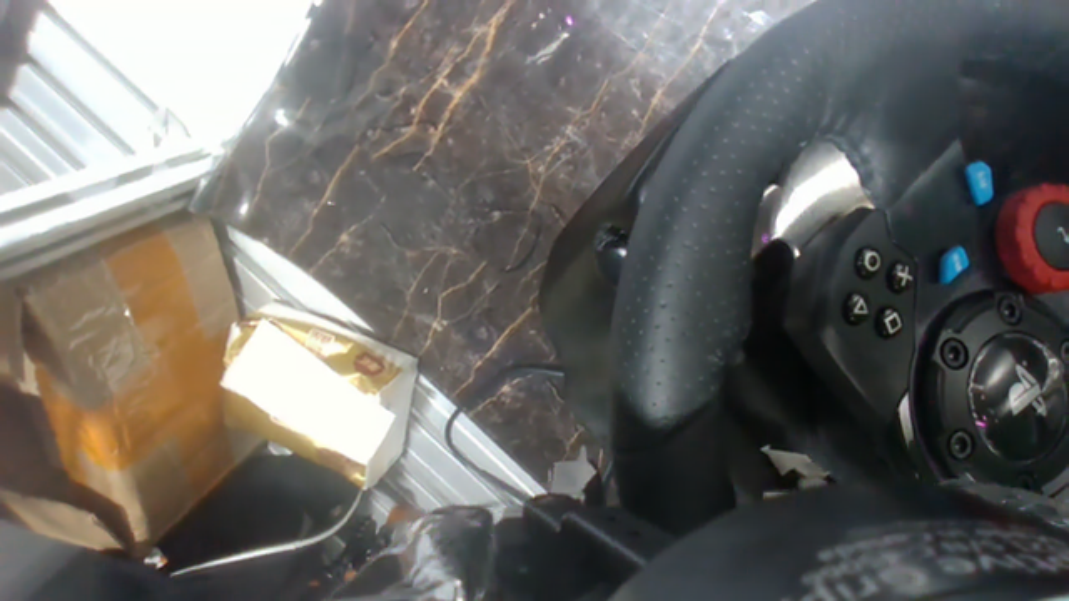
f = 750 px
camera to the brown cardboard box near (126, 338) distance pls roughly 46.2cm
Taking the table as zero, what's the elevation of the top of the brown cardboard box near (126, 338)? roughly 14.6cm
